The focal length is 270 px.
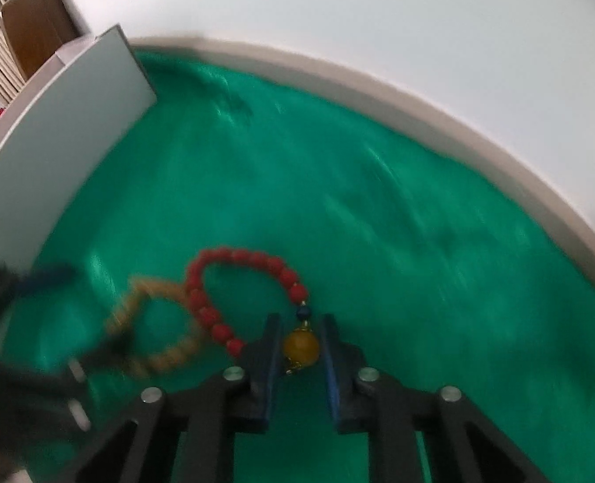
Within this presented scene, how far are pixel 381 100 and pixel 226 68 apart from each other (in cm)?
12.6

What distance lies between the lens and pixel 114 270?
15.1cm

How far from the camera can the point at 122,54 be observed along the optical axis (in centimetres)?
15.8

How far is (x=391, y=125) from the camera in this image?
0.128 m

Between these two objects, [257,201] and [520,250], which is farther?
[257,201]

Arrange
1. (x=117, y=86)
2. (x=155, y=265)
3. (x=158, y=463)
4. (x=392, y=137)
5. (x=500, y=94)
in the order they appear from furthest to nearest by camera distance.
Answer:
(x=117, y=86), (x=155, y=265), (x=392, y=137), (x=500, y=94), (x=158, y=463)

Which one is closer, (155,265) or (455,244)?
(455,244)

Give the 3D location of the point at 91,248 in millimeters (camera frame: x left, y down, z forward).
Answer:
(154, 4, 161)

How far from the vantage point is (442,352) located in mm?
111

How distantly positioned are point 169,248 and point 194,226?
2.0cm

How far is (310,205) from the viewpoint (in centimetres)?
14.9

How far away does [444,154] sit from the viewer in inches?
4.61

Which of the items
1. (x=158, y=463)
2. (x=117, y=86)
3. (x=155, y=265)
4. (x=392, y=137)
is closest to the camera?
(x=158, y=463)

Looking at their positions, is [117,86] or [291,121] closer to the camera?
[291,121]

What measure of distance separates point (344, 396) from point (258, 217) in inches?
4.26

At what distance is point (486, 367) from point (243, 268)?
5.55 inches

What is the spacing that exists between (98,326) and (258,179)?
0.144 m

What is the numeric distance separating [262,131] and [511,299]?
178 millimetres

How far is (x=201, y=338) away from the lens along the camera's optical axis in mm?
127

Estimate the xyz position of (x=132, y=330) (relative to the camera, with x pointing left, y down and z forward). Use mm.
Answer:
(99, 52, 134)

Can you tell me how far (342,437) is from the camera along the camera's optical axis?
4.06 inches

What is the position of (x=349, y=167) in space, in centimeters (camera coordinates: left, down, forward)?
(-2.7, -3.9, 13.8)

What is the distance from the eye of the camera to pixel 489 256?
0.108 m
